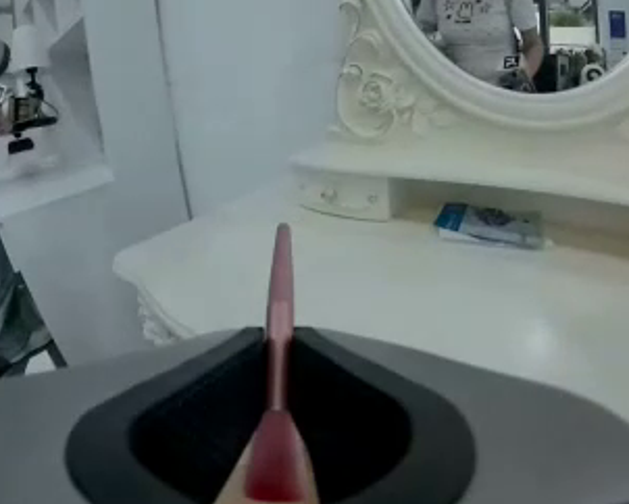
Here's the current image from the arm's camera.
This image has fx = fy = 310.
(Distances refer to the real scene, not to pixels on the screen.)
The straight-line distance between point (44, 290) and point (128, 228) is 0.32 metres.
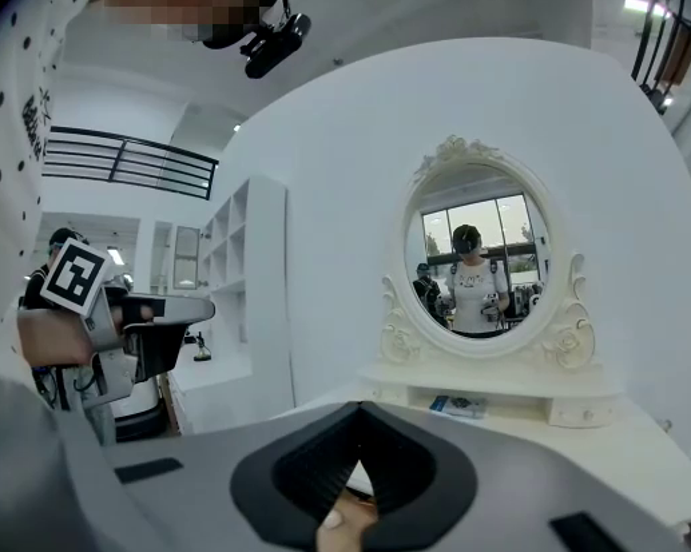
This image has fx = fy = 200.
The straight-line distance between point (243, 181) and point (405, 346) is 1.31 metres.
